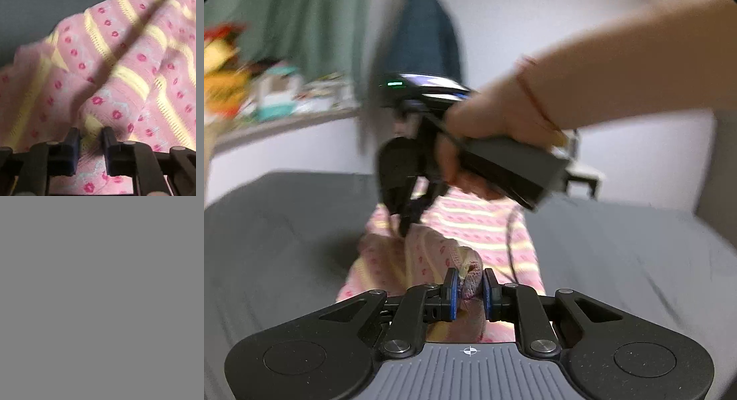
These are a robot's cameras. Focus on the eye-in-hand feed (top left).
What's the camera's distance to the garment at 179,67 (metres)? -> 0.206
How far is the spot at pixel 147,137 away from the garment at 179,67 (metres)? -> 0.074
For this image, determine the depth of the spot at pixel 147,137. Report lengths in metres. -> 0.188
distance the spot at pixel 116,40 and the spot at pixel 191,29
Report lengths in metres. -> 0.088
